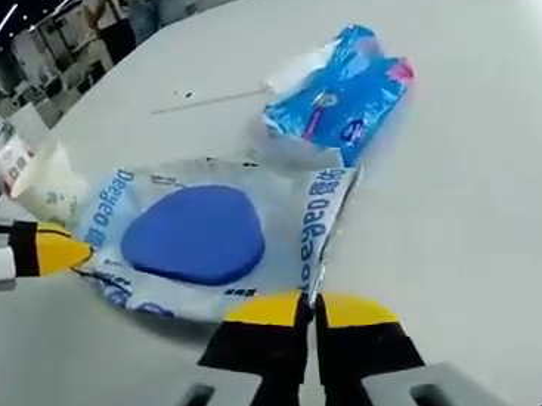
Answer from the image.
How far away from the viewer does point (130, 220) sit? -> 9 inches
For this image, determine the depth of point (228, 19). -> 26 inches
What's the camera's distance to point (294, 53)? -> 15 inches
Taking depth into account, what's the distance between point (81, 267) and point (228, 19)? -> 26 inches
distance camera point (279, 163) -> 8 inches
